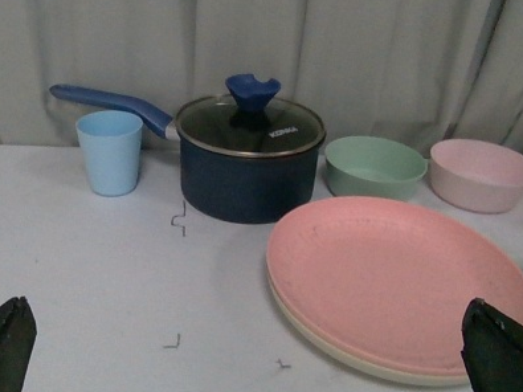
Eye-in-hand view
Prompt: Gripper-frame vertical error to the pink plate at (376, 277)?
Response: 24.8 cm down

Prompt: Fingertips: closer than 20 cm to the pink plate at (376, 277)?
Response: no

